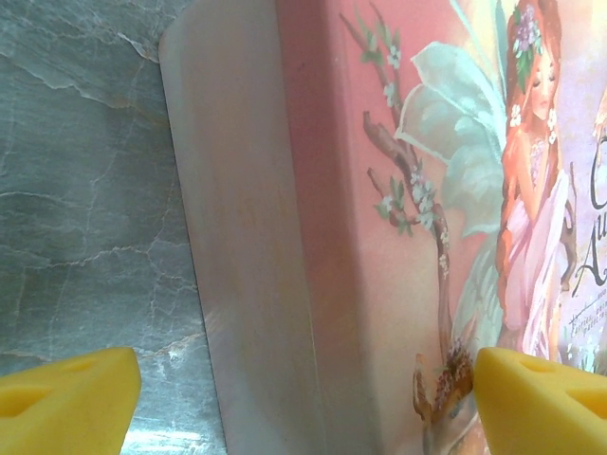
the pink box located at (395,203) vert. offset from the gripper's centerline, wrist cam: 47 mm up.
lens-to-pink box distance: 66 mm.
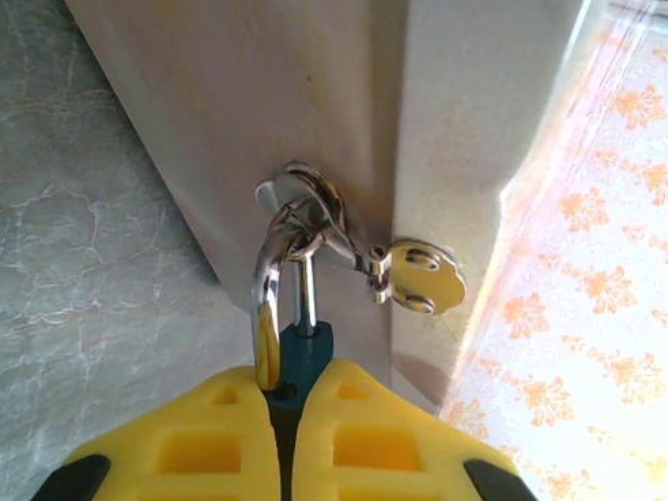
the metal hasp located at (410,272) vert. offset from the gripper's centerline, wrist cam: 27 mm up.
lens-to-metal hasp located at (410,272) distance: 80 mm.
